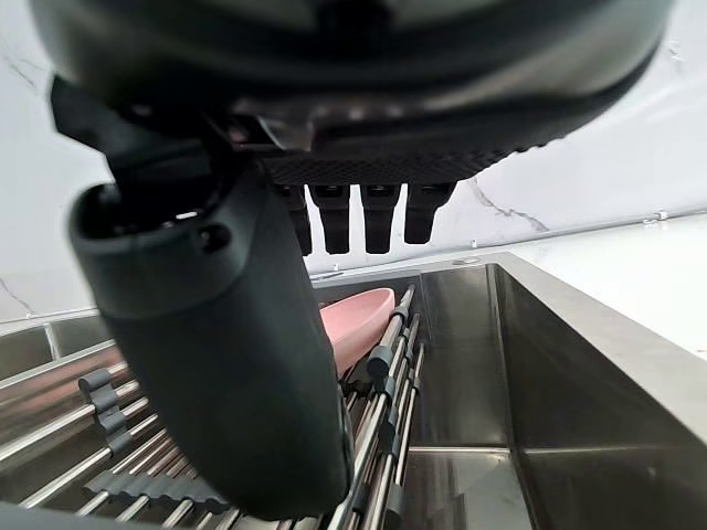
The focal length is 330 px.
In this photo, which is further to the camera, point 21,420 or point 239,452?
point 21,420

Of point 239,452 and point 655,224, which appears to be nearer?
point 239,452

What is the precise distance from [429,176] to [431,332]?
278 millimetres

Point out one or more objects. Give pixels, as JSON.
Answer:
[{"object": "plate", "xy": [359, 320]}]

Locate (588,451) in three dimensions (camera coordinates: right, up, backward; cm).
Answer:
(8.3, -6.5, -12.0)

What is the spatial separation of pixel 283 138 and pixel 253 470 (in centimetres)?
6.2

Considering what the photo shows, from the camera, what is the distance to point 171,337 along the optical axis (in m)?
0.052

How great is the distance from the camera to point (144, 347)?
5.2cm

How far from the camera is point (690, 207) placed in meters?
0.395

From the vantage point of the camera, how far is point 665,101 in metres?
0.384

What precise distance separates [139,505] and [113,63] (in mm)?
212

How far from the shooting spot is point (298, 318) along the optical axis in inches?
2.46

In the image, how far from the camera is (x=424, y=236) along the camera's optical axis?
15.6 cm

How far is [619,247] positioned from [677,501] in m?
0.366

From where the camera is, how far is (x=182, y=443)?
6.1 centimetres

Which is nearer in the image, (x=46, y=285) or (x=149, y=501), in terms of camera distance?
(x=149, y=501)

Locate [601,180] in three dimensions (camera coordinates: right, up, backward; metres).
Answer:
(0.304, 0.113, -0.415)

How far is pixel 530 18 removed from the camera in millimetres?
41
